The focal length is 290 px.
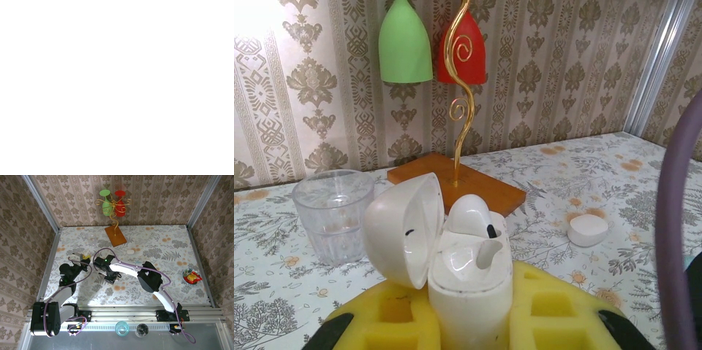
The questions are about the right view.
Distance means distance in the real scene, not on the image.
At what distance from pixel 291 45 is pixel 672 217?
1.622 ft

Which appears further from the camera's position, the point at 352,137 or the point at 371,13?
the point at 352,137

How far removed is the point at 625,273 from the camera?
1.170 ft

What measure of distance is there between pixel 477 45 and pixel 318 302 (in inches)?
16.17

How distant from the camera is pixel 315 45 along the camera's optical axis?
0.418m

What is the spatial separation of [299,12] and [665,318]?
1.662ft

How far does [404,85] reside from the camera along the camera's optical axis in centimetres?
50.6

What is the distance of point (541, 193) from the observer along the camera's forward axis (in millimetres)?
510

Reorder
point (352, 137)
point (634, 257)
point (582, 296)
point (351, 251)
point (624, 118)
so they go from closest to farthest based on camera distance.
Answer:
point (582, 296)
point (351, 251)
point (634, 257)
point (352, 137)
point (624, 118)

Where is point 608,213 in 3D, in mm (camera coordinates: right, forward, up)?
(228, 470, -63)

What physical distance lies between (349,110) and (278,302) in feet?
1.017

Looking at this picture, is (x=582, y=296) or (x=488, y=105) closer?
(x=582, y=296)

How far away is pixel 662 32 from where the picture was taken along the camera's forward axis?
748mm

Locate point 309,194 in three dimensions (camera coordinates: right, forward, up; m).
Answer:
(-0.186, 0.326, -0.022)

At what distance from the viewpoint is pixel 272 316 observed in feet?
0.889

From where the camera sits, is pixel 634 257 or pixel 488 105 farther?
pixel 488 105

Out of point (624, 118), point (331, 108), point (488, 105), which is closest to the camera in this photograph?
point (331, 108)

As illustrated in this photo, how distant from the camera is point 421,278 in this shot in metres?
0.065

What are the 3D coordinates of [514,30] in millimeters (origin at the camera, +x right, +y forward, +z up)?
(87, 558, 287)

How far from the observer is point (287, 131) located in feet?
1.480

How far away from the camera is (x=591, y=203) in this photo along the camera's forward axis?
0.493 metres

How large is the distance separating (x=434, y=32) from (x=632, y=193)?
46.5 centimetres

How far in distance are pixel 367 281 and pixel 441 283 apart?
0.292m
